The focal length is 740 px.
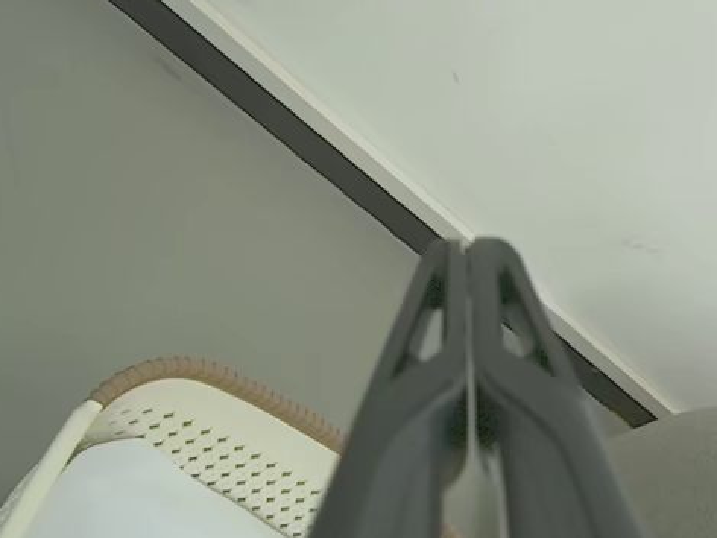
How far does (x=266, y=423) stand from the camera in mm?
481

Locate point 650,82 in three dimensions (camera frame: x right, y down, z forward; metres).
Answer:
(0.277, -0.176, 0.662)

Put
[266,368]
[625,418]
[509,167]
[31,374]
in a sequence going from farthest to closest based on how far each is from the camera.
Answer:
[625,418]
[509,167]
[266,368]
[31,374]

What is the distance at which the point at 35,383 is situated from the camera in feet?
1.779

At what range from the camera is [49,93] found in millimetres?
647

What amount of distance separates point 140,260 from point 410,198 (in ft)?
1.002

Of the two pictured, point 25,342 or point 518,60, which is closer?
point 25,342

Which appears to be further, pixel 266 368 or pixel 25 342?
pixel 266 368

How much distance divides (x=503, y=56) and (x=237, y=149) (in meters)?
0.283

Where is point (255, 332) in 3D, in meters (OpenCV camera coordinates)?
(-0.088, 0.054, 0.684)

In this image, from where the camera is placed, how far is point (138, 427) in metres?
0.487

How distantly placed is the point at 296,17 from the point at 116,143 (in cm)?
20.3

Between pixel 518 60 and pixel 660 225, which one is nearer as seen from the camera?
pixel 518 60

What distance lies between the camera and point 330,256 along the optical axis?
0.790 meters

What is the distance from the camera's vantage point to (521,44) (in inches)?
26.29

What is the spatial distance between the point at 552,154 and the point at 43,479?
0.564 meters

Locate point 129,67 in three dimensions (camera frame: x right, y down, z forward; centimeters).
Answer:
(-21.4, -19.2, 72.0)

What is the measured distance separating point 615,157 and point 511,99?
0.127 m

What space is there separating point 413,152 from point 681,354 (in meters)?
0.443

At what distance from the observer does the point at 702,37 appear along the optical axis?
2.027 feet

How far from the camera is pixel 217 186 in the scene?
728 millimetres

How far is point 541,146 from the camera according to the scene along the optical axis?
2.438 feet

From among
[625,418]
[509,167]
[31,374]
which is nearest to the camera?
[31,374]
